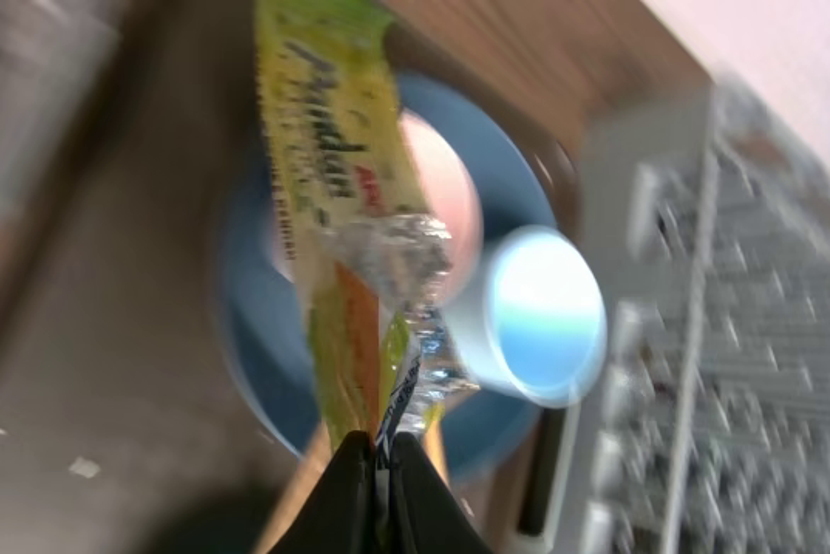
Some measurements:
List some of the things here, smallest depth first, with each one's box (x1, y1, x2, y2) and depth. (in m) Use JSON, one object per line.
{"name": "blue plate", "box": [218, 74, 556, 480], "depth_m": 0.244}
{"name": "white cup", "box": [442, 226, 607, 407], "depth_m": 0.247}

